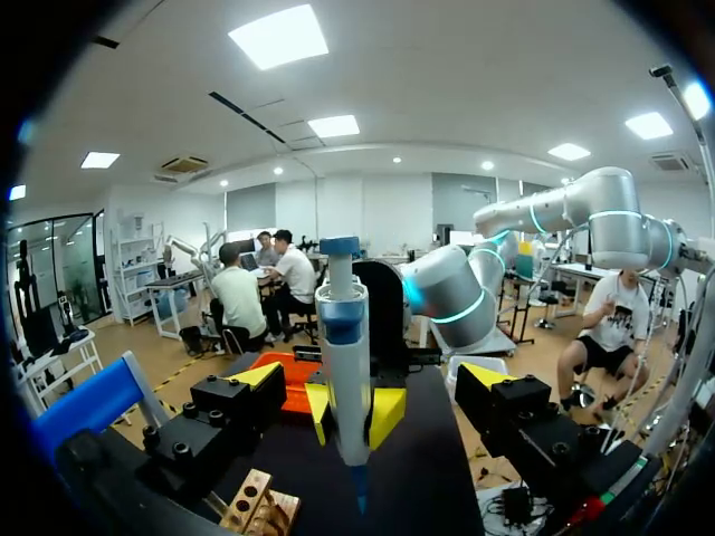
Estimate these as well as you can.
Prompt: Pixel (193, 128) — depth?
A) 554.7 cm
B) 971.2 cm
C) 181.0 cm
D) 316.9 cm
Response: C

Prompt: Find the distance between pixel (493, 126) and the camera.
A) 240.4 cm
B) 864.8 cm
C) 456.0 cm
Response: A

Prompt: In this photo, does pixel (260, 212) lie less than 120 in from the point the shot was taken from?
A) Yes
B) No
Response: B

